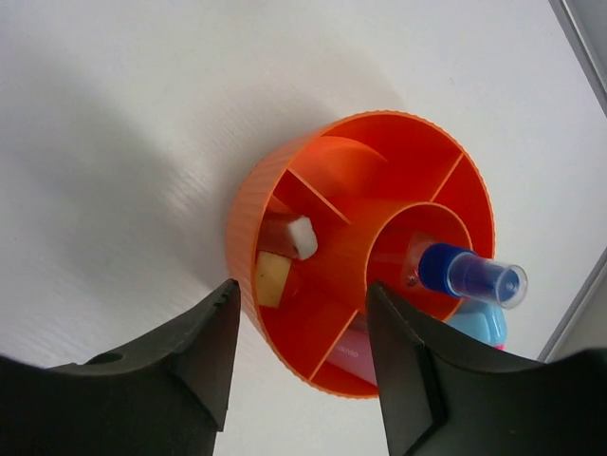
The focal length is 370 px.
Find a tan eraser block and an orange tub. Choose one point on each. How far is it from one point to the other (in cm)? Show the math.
Tan eraser block: pixel (272, 268), depth ≈ 22.0 cm
Orange tub: pixel (377, 178), depth ≈ 25.8 cm
Difference in the image plane ≈ 9.0 cm
Depth difference = 25.8 − 22.0 = 3.8 cm
Distance = √(difference in the image plane² + depth difference²) = √(9.0² + 3.8²) = 9.8 cm
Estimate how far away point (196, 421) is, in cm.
8.8
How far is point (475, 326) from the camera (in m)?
0.17
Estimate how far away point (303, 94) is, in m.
0.26
